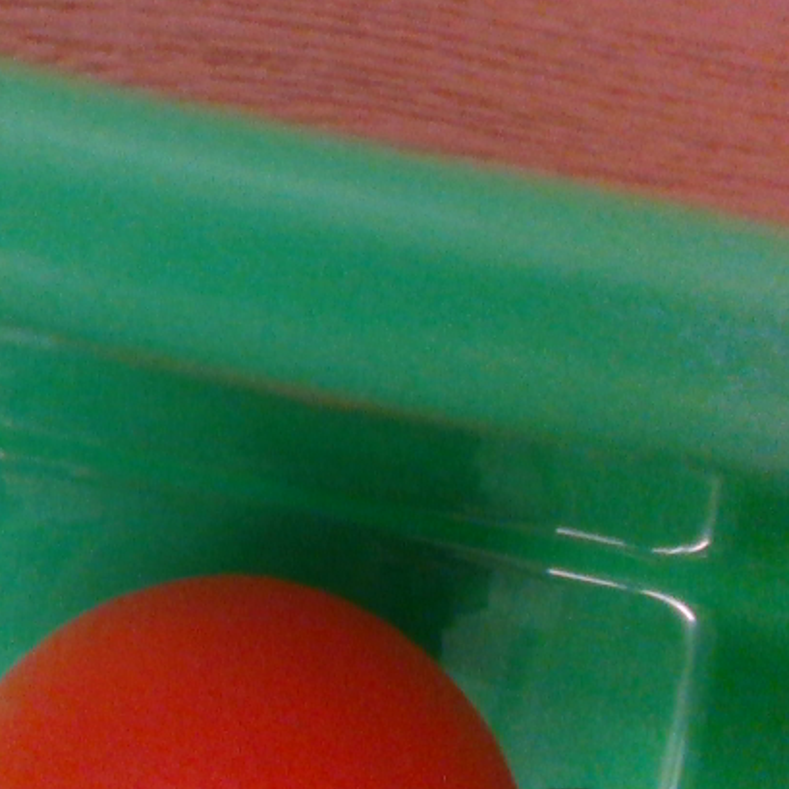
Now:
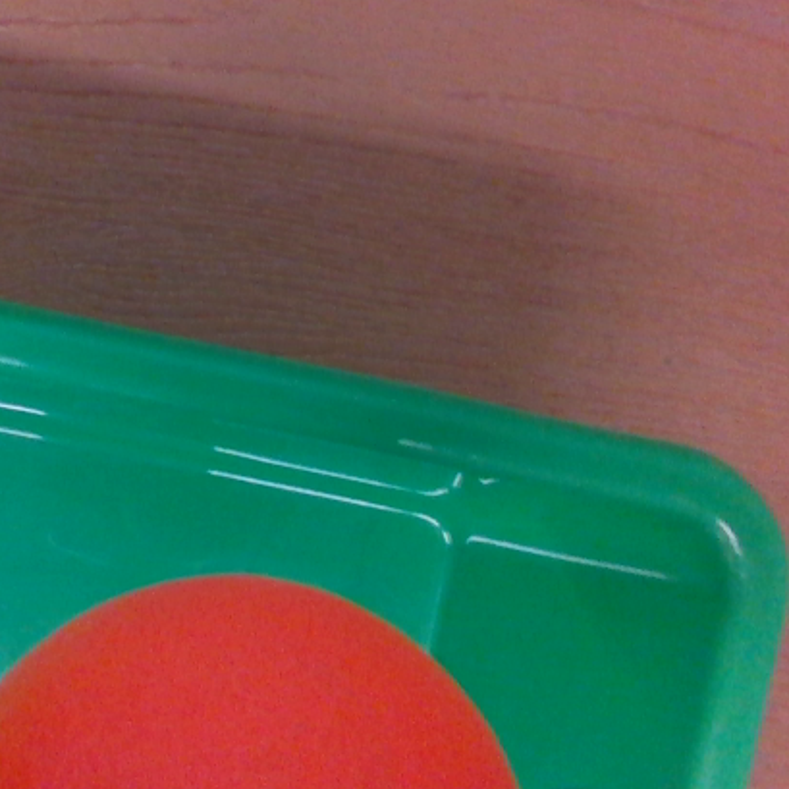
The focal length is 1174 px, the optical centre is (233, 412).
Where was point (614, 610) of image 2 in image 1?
out of view
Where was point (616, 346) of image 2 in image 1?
out of view
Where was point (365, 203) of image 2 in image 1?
[550, 13]
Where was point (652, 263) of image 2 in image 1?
out of view
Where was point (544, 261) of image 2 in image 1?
out of view
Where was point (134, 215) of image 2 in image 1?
[121, 33]
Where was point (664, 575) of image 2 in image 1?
out of view
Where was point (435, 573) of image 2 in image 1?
[672, 698]
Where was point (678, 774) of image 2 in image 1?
out of view
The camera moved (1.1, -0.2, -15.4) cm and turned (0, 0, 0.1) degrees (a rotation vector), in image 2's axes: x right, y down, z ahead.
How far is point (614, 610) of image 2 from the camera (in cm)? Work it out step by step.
Same point in image 1: out of view, so can't triangulate
Estimated depth ≈ 25.3 cm
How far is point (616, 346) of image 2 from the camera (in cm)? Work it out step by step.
Same point in image 1: out of view, so can't triangulate
Estimated depth ≈ 34.4 cm
